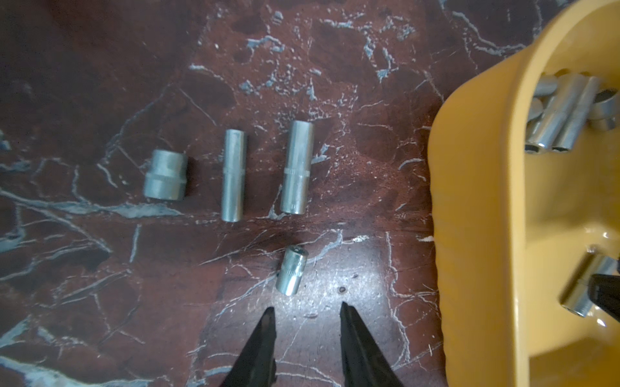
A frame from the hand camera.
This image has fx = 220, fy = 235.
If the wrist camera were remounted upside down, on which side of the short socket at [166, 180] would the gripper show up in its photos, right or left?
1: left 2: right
1

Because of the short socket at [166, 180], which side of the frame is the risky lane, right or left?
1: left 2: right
1

